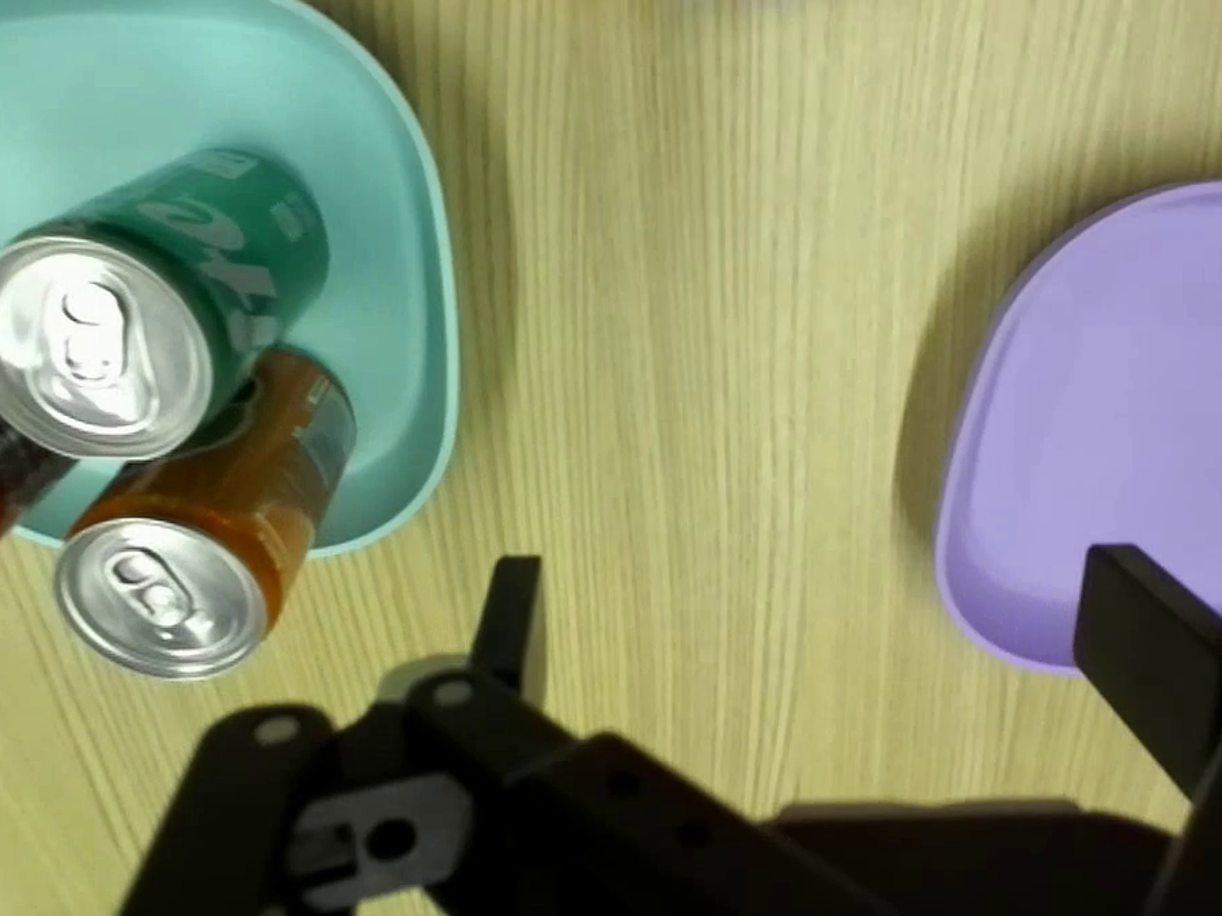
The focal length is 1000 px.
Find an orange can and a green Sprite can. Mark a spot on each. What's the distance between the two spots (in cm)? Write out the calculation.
Orange can: at (190, 541), depth ~ 24.9 cm
Green Sprite can: at (124, 314), depth ~ 22.0 cm
Offset across the image ~ 5.2 cm
Depth offset = 24.9 - 22.0 = 2.9 cm
Total distance = sqrt(offset across the image**2 + depth offset**2) = sqrt(5.2**2 + 2.9**2) = 6.0 cm
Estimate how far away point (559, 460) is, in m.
0.359
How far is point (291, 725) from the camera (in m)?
0.109
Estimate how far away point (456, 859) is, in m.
0.118
